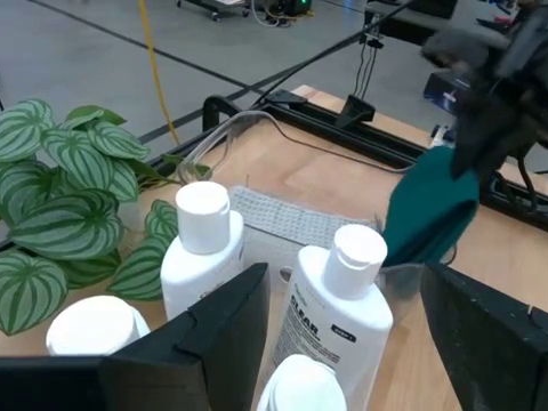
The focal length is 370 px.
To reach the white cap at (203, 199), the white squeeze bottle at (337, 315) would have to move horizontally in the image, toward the left.
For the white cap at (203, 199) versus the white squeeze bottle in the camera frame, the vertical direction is up.
